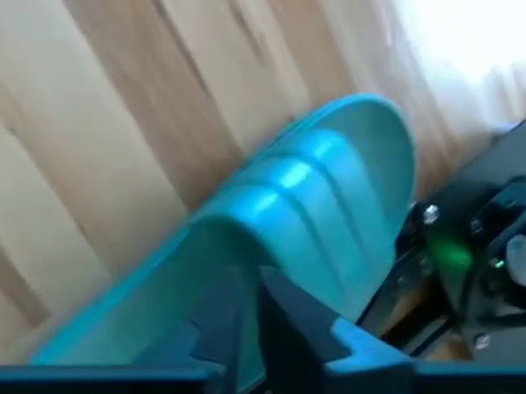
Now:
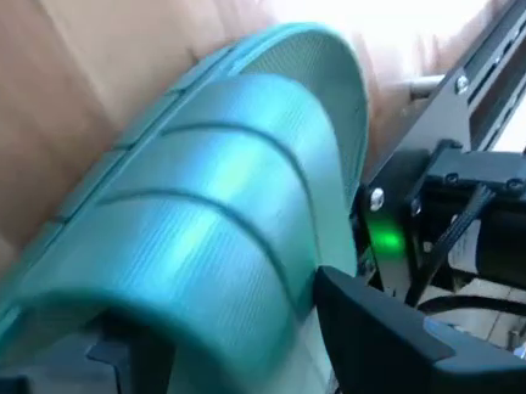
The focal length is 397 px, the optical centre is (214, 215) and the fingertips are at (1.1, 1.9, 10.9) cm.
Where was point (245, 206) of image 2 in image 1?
[298, 194]
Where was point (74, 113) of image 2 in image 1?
[222, 146]
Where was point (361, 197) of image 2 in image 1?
[417, 213]
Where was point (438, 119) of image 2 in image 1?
[509, 158]
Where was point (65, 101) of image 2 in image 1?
[218, 140]
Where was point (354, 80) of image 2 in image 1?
[401, 133]
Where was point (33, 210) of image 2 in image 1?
[198, 194]
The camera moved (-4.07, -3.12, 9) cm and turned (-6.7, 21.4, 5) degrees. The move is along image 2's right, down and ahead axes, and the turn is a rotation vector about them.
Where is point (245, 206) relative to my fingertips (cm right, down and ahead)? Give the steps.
Match in image 1: (298, 194)
Lens distortion: small
With the camera's turn undone = (298, 194) rotated by (6.7, -21.4, -5) degrees = (144, 146)
Disparity in x = 144 - 245 = -101 px
Pixels from centre = 144 - 214 = -70 px
Depth = (focal length * move right - pixels from centre * move ahead) / disparity = (397 * (-4.07) - (-70) * 9) / (-101) = (-1615.79 - (-630)) / (-101) = -985.79 / (-101) = 9.8 cm
Right of the camera = (x - centre x) * depth / focal length = (245 - 214) * 9.8 / 397 = 0.8 cm
Down from the camera = (y - centre y) * depth / focal length = (206 - 215) * 9.8 / 397 = -0.2 cm
Offset = (right, down, depth) - fingertips = (0.8, -0.2, 9.8) - (1.1, 1.9, 10.9) = (-0.3, -2.1, -1.1) cm
Between the fingers? no
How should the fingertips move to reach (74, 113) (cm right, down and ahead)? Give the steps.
Match in image 1: (222, 146)
Lens distortion: small
With the camera's turn undone = (222, 146) rotated by (6.7, -21.4, -5) degrees = (56, 96)
Disparity in x = 56 - 74 = -18 px
Pixels from centre = 56 - 214 = -158 px
Depth = (focal length * move right - pixels from centre * move ahead) / disparity = (397 * (-4.07) - (-158) * 9) / (-18) = (-1615.79 - (-1422)) / (-18) = -193.79 / (-18) = 10.8 cm
Right of the camera = (x - centre x) * depth / focal length = (74 - 214) * 10.8 / 397 = -3.8 cm
Down from the camera = (y - centre y) * depth / focal length = (113 - 215) * 10.8 / 397 = -2.8 cm
Offset = (right, down, depth) - fingertips = (-3.8, -2.8, 10.8) - (1.1, 1.9, 10.9) = (-4.9, -4.7, -0.1) cm
Between the fingers? no
